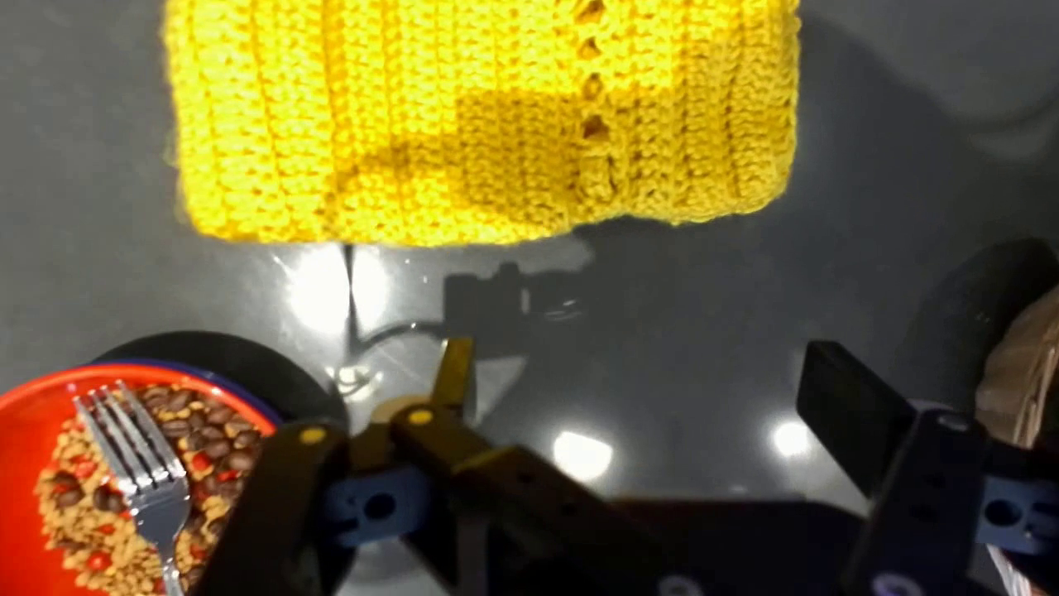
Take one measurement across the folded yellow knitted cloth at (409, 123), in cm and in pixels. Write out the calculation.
True span ≈ 26.5 cm
Endpoints: (175, 123), (796, 123)
Apparent span = 796 - 175 = 621 px
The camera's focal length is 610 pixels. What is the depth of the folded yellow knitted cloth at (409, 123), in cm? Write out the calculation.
Depth = focal length * true span / apparent span = 610 * 26.5 / 621 = 26.0 cm
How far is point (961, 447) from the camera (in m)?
0.108
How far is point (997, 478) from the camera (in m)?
0.109
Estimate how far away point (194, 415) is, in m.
0.258
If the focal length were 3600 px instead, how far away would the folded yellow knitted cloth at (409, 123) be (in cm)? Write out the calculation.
Depth = focal length * true span / apparent span = 3600 * 26.5 / 621 = 153.6 cm
